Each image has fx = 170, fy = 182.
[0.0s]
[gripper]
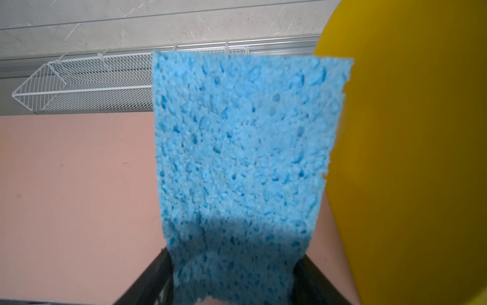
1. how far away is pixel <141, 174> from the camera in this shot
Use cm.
Maybe 17.7 cm.
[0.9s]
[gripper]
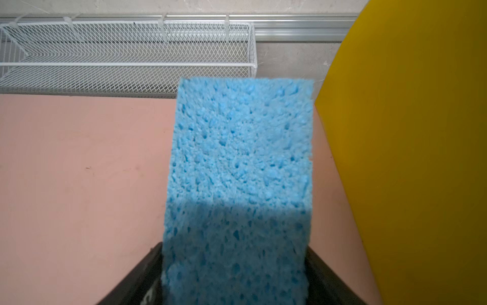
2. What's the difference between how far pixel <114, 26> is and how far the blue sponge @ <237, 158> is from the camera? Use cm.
Pixel <114, 26> is farther by 21.5 cm.
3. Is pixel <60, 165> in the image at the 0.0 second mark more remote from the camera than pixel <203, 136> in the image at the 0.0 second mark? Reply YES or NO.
YES
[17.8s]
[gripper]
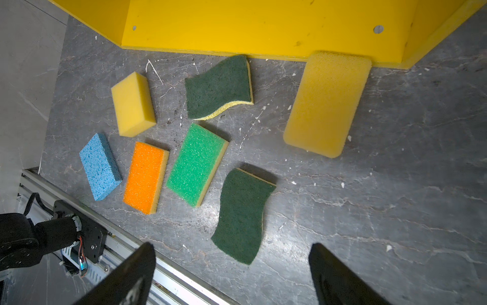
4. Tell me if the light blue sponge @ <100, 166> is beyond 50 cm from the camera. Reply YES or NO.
NO
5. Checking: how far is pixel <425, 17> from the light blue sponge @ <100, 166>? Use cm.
Around 54.2 cm.
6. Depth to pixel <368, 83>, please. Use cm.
It's about 21.5 cm away.
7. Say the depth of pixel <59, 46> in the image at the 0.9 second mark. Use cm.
It's 31.1 cm away.
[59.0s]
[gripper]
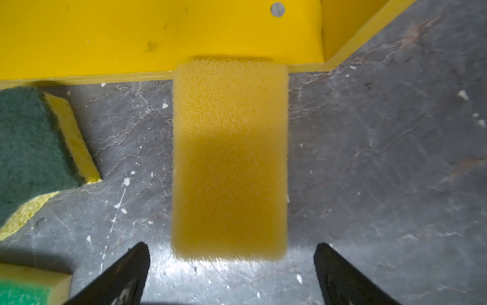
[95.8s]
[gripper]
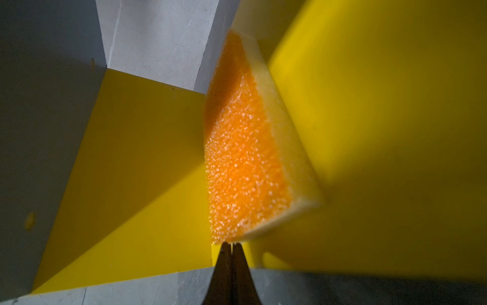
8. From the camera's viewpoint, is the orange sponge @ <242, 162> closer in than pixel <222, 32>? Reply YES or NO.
YES
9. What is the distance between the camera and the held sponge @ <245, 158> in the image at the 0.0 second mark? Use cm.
Around 6.6 cm.
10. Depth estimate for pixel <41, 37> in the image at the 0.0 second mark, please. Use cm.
It's roughly 35.4 cm from the lens.
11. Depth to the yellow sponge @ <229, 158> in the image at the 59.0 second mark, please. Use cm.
Its depth is about 10.2 cm.
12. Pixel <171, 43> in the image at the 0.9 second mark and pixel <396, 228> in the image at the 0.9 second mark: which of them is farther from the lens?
The farther one is pixel <171, 43> in the image at the 0.9 second mark.
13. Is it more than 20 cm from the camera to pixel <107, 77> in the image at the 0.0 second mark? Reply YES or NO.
YES
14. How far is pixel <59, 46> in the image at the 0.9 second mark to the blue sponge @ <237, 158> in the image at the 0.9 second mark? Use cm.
It's about 44.0 cm.
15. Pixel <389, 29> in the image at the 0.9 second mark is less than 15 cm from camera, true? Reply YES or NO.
YES
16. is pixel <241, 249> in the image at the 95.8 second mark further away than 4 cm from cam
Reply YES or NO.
YES
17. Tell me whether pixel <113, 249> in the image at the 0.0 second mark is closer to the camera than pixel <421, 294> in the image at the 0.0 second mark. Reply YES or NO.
NO
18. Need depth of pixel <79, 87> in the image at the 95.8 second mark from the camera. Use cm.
It's roughly 13.7 cm from the lens.
